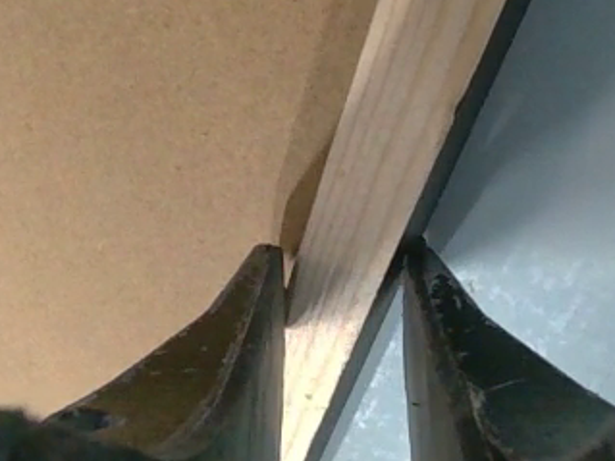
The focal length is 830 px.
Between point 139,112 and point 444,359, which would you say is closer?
point 444,359

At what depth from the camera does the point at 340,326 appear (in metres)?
0.150

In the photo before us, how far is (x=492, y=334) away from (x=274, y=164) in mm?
66

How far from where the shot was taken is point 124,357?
22.3 centimetres

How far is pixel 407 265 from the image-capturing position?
0.136 m

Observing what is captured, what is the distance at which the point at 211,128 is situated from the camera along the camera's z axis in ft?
0.521

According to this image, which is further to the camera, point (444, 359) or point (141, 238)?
point (141, 238)

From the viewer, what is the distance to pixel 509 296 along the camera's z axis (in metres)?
0.154

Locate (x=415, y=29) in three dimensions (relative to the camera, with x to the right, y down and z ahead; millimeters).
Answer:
(15, -28, 114)

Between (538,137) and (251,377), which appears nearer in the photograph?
(251,377)

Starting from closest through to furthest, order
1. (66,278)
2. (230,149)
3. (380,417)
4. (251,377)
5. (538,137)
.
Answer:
(251,377) < (538,137) < (230,149) < (380,417) < (66,278)

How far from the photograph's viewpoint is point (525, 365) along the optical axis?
9.2cm

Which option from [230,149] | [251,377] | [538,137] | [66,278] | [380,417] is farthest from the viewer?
[66,278]

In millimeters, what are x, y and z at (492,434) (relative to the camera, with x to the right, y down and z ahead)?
(15, 17, 68)

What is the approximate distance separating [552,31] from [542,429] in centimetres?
7.0

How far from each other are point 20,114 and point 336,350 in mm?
93

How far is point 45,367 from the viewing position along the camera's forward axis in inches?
9.72

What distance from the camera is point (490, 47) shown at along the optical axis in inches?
4.65

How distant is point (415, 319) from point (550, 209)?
0.033 metres

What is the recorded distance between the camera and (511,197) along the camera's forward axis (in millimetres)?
141

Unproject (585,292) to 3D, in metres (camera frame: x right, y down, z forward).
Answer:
(0.049, 0.011, 0.145)

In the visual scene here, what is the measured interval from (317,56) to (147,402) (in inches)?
2.91

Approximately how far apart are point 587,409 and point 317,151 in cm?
8.0
